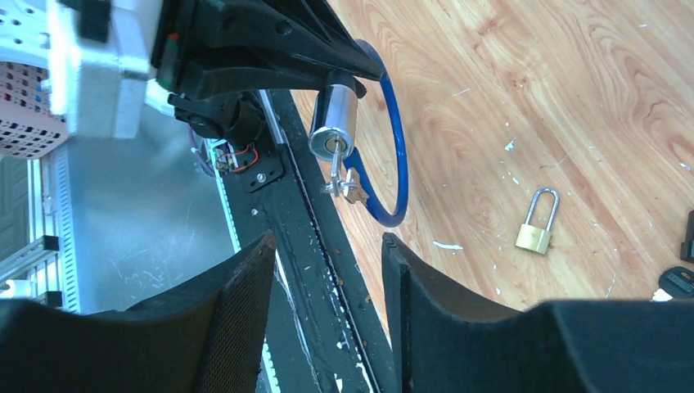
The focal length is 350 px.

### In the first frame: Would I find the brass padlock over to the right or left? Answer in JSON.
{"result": "right"}

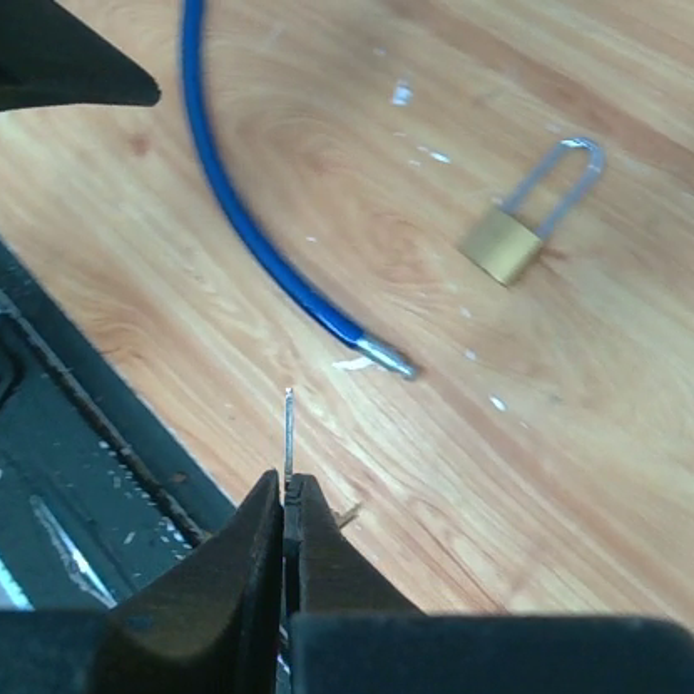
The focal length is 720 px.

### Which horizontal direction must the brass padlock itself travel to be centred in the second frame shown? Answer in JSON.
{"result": "left"}

